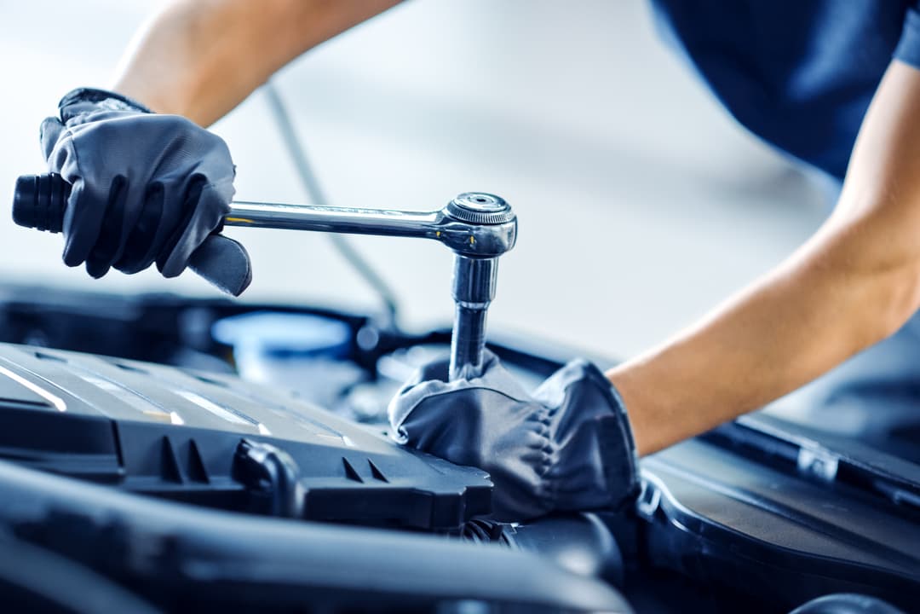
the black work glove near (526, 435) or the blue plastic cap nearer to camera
the black work glove
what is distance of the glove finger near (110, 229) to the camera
93.8 centimeters
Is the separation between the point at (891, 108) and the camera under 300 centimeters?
yes
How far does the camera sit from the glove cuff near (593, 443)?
103.7 centimeters
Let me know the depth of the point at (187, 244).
93.6 centimeters
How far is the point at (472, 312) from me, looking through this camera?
99.3 centimeters
